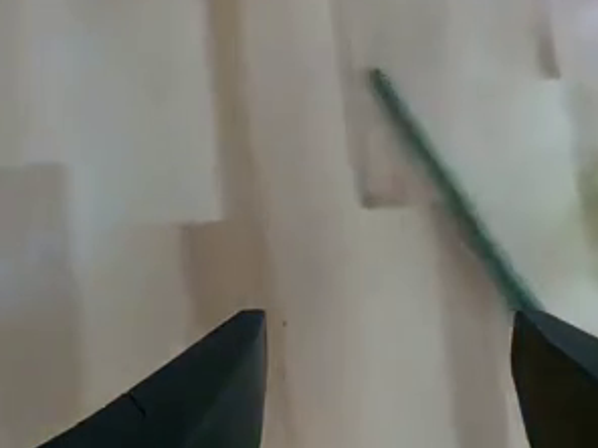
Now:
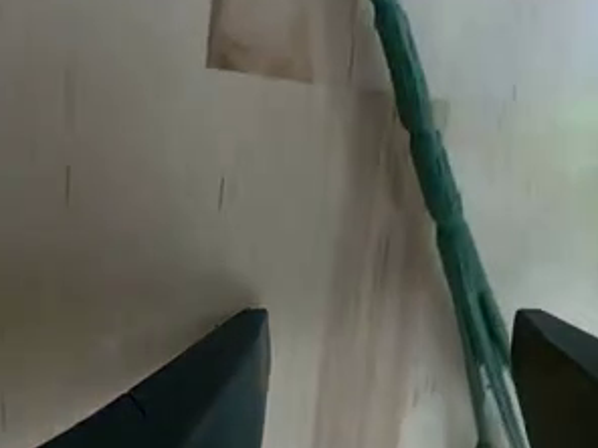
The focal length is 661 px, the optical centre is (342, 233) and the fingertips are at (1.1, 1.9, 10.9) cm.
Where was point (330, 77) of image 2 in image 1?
[416, 201]
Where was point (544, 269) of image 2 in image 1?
[559, 279]
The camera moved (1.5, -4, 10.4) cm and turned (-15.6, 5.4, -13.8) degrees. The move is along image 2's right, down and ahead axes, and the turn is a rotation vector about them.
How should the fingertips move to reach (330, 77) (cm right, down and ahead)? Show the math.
In image 1: (416, 201)
Lens distortion: small
Corrected for the turn = (416, 201) rotated by (15.6, -5.4, 13.8) degrees = (384, 28)
Shift in x = 384 - 330 = 54 px
Pixels from centre = 384 - 342 = 42 px
Depth = (focal length * move right - pixels from centre * move ahead) / shift = (661 * 1.5 - 42 * 10.4) / 54 = (991.5 - 436.8) / 54 = 554.7 / 54 = 10.3 cm
Right of the camera = (x - centre x) * depth / focal length = (330 - 342) * 10.3 / 661 = -0.2 cm
Down from the camera = (y - centre y) * depth / focal length = (77 - 233) * 10.3 / 661 = -2.4 cm
Offset = (right, down, depth) - fingertips = (-0.2, -2.4, 10.3) - (1.1, 1.9, 10.9) = (-1.3, -4.3, -0.6) cm
Between the fingers? no
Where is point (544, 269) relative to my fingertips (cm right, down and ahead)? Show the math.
In image 1: (559, 279)
Lens distortion: small
Corrected for the turn = (559, 279) rotated by (15.6, -5.4, 13.8) degrees = (498, 143)
Shift in y = 143 - 269 = -126 px
Pixels from centre = 143 - 233 = -90 px
Depth = (focal length * move down - pixels from centre * move ahead) / shift = (661 * (-4) - (-90) * 10.4) / (-126) = (-2644 - (-936)) / (-126) = -1708 / (-126) = 13.6 cm
Right of the camera = (x - centre x) * depth / focal length = (544 - 342) * 13.6 / 661 = 4.2 cm
Down from the camera = (y - centre y) * depth / focal length = (269 - 233) * 13.6 / 661 = 0.7 cm
Offset = (right, down, depth) - fingertips = (4.2, 0.7, 13.6) - (1.1, 1.9, 10.9) = (3.1, -1.2, 2.7) cm
Between the fingers? no
